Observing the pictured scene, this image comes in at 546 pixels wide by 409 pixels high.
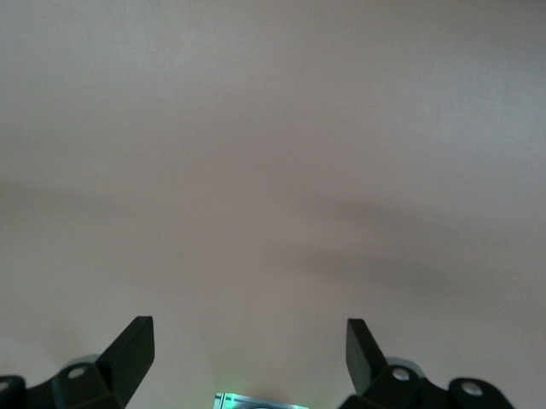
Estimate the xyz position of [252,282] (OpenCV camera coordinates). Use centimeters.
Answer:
(-4.1, 13.6, 58.4)

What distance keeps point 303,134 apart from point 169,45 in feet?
0.777

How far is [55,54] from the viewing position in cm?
48.8

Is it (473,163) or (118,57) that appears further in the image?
(473,163)

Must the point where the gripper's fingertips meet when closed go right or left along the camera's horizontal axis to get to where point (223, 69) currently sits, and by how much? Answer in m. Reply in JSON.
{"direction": "left", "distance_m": 0.065}

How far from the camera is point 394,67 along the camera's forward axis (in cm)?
48.4

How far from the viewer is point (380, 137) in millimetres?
512

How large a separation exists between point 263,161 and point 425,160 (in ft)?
0.842

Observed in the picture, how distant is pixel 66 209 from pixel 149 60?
0.285 m

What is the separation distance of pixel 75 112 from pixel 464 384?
23.12 inches

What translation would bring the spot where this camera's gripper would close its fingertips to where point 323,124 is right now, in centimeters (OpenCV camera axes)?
(8.6, -18.5, 34.5)

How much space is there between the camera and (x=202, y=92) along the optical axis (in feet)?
1.638

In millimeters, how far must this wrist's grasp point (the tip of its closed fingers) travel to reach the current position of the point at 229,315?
468

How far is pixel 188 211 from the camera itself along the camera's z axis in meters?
0.551

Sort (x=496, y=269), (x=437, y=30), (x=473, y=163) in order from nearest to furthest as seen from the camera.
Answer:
(x=437, y=30) → (x=473, y=163) → (x=496, y=269)

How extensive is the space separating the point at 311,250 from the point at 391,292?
6.46 inches

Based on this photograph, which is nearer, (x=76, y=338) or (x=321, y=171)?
(x=321, y=171)

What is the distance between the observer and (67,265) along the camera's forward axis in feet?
1.906

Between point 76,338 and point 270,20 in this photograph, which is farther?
point 76,338

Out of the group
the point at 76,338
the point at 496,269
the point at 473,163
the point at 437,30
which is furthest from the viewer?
the point at 76,338

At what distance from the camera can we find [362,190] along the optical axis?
0.535 meters

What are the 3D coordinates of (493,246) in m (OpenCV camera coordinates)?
(0.371, 0.069, 0.555)

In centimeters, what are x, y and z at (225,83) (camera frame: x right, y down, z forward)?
(-7.4, -18.4, 49.5)

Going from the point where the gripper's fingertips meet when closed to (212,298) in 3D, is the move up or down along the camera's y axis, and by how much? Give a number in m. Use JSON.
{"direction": "down", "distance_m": 0.108}

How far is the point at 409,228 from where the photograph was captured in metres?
0.551

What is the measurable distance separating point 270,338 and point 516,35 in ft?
2.050

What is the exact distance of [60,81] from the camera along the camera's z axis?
1.633 feet
